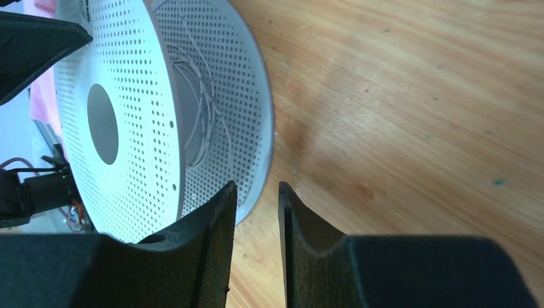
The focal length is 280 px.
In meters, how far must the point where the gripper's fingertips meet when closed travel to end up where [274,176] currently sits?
0.031

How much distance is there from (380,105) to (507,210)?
63mm

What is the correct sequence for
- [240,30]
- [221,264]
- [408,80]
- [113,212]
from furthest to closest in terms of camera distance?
[113,212] > [240,30] > [408,80] > [221,264]

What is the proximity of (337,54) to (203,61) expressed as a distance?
4.05 inches

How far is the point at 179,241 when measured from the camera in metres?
0.071

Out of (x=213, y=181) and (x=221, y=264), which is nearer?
(x=221, y=264)

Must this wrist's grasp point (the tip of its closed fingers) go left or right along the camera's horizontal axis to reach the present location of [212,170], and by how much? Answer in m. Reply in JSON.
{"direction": "left", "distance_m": 0.038}

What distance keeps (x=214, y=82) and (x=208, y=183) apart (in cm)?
7.9

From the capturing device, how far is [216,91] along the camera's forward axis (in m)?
0.197

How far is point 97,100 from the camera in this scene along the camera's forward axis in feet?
0.616

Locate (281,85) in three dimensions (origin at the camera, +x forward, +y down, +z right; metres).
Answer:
(0.163, -0.039, 0.007)

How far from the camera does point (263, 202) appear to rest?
19.0cm

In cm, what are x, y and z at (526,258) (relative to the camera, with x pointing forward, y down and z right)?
(10.2, 4.0, 9.6)

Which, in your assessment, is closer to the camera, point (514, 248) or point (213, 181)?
point (514, 248)

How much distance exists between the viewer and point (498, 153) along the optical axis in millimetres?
102

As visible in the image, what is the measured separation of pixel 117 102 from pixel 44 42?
0.055 m

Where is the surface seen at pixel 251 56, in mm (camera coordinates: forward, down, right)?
(170, -59, -11)

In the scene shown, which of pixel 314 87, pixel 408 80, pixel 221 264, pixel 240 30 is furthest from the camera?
pixel 240 30

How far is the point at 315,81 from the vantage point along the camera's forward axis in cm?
14.7

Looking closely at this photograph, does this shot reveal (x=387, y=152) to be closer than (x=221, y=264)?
No

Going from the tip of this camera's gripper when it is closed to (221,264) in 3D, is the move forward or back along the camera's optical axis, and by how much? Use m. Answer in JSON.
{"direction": "back", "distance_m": 0.052}

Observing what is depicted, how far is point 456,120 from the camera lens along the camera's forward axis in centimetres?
10.9

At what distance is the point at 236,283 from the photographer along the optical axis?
22.7cm

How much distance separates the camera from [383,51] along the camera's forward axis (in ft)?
0.403

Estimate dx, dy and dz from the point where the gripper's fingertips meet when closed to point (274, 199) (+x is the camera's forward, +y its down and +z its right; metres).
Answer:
(0.033, 0.011, 0.009)

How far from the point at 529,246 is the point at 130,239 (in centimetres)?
20.4

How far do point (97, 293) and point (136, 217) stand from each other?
0.150m
